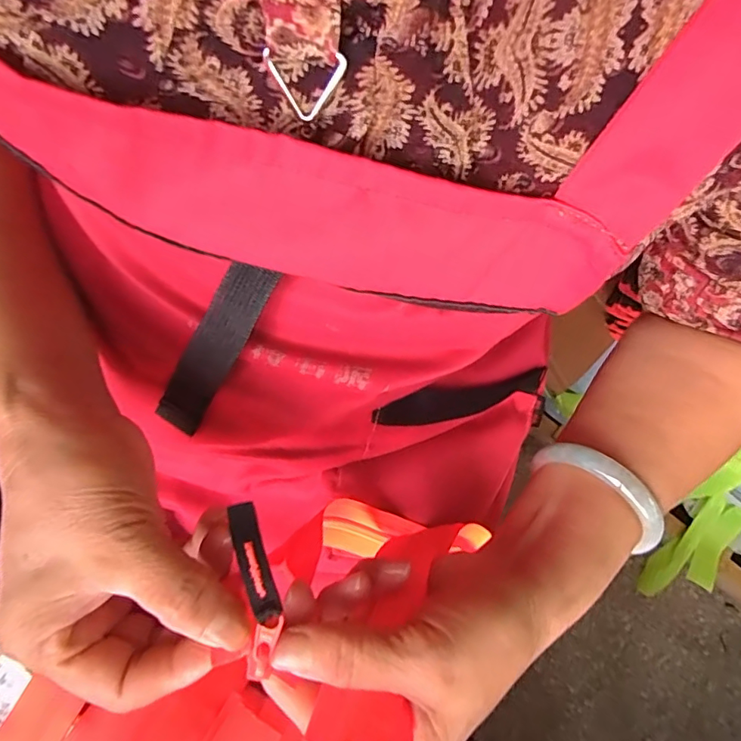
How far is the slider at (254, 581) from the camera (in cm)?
19.7
